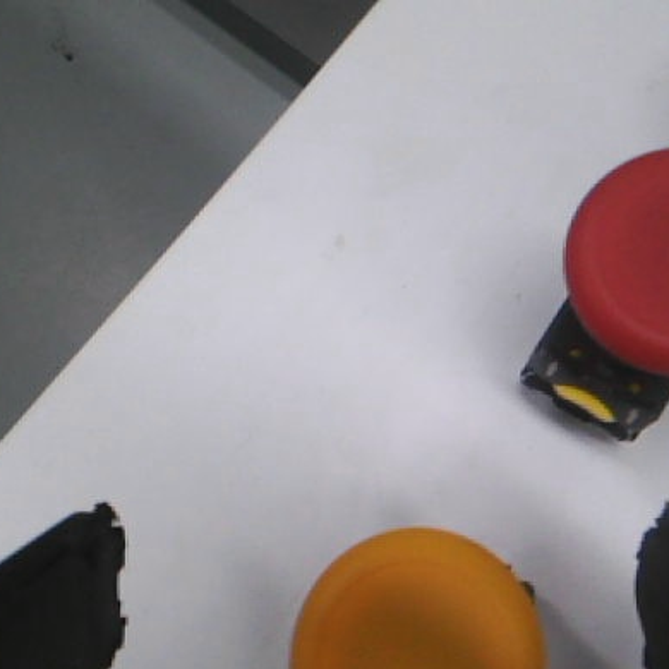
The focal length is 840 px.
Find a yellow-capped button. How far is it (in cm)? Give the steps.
Position in the image: (417, 652)
Edges: (292, 664), (544, 664)
Apparent span = 544 - 292 = 252 px
Physical span ≈ 3.7 cm
Distance from the camera = focal length * physical span / apparent span = 840 * 3.7 / 252 = 12.3 cm
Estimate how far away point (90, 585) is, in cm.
10.4
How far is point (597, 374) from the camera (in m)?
0.168
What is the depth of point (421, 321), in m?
0.212
